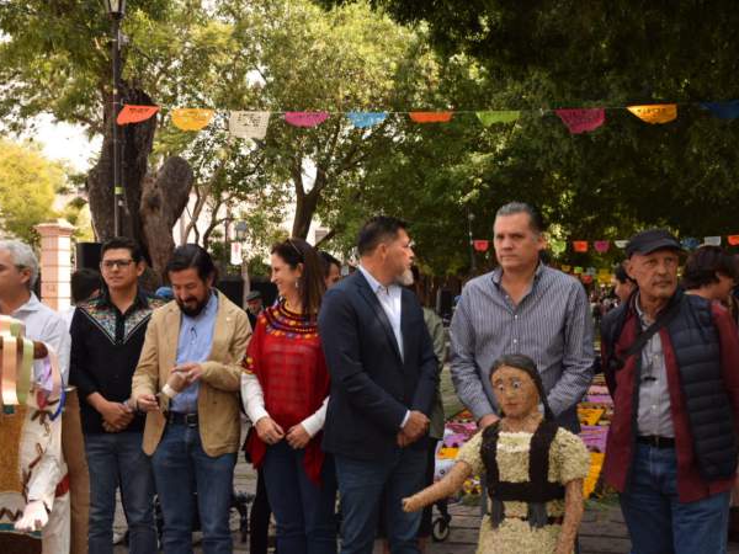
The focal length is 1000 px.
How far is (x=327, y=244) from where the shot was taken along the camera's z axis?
4415cm

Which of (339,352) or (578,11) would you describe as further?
(578,11)

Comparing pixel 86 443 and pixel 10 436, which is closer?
pixel 10 436

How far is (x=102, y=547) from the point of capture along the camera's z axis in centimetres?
568

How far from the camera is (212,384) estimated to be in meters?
5.51

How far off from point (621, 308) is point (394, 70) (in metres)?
28.7

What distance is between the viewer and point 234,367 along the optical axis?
18.4 ft

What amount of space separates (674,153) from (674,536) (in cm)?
1506

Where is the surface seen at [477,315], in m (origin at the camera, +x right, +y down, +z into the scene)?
(0.54, 0.20, 5.02)

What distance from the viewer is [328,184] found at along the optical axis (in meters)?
35.6

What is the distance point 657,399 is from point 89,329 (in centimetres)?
318

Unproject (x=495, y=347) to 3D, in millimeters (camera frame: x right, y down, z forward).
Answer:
(624, 350, 4941)

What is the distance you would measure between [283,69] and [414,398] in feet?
89.4

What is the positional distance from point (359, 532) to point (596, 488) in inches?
89.9

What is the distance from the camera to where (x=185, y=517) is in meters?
5.60

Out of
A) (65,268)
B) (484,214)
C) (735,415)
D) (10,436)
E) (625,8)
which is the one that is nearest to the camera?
(10,436)

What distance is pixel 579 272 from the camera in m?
55.5

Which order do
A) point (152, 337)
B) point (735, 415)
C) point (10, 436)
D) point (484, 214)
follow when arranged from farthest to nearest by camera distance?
1. point (484, 214)
2. point (152, 337)
3. point (735, 415)
4. point (10, 436)

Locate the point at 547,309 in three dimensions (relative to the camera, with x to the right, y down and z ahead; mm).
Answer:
(872, 160, 4899)

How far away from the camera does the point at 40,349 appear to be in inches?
145

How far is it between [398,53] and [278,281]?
28.7 meters

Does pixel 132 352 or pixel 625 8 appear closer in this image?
pixel 132 352

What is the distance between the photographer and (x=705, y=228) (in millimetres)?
27343
